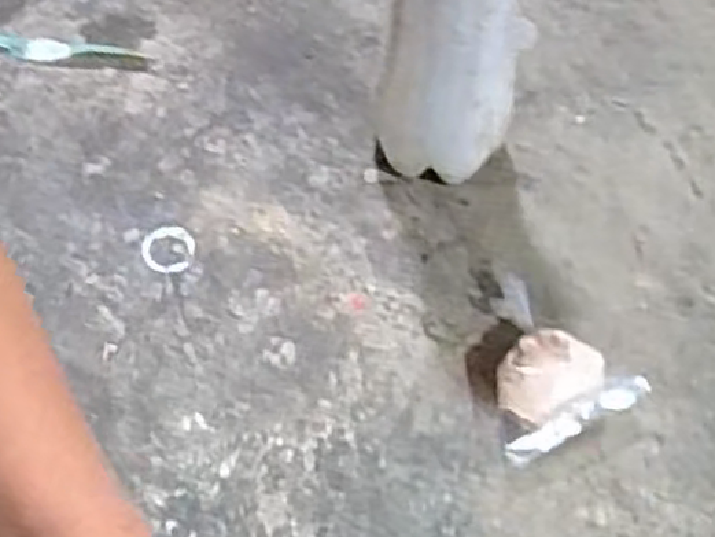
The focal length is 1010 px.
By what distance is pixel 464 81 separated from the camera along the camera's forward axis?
512mm

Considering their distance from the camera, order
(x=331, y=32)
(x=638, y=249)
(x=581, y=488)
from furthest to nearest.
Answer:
(x=331, y=32) → (x=638, y=249) → (x=581, y=488)

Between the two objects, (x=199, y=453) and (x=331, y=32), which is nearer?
(x=199, y=453)

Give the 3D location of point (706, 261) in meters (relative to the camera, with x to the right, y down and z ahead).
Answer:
(0.200, -0.005, 0.584)

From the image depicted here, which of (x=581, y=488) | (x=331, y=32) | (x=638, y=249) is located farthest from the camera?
(x=331, y=32)

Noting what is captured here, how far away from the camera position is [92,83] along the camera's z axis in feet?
2.055

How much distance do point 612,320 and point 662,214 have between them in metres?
0.078

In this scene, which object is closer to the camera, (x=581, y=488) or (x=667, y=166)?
(x=581, y=488)

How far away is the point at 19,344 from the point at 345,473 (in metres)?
0.217

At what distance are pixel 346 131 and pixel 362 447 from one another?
0.651 feet

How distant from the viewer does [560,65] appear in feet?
2.159

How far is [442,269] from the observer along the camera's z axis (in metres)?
0.578

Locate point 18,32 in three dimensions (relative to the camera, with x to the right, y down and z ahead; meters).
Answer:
(-0.218, -0.152, 0.637)

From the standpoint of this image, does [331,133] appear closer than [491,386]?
No

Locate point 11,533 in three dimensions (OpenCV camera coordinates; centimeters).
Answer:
(-11.8, 8.9, 35.0)

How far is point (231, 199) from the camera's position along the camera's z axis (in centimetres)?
59.2

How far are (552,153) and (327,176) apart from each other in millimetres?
140

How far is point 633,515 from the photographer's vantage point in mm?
515

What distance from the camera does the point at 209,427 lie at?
0.529 m

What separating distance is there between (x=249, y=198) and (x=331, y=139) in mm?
65

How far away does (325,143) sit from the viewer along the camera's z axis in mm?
614

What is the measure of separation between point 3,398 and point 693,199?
420 mm

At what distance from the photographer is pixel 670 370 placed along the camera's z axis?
1.801 feet
